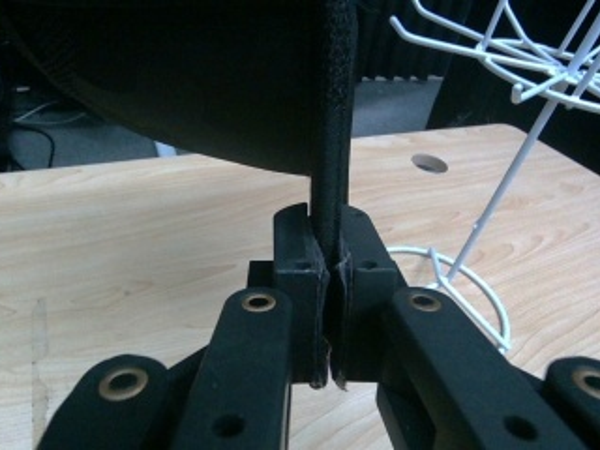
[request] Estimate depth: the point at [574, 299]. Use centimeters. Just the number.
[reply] 39.7
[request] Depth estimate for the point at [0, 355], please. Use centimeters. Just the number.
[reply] 26.1
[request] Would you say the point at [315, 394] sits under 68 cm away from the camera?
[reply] Yes
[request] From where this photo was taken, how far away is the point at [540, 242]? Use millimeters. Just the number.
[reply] 458
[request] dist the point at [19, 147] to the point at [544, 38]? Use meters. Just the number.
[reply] 1.748
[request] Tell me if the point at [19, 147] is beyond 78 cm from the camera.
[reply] Yes
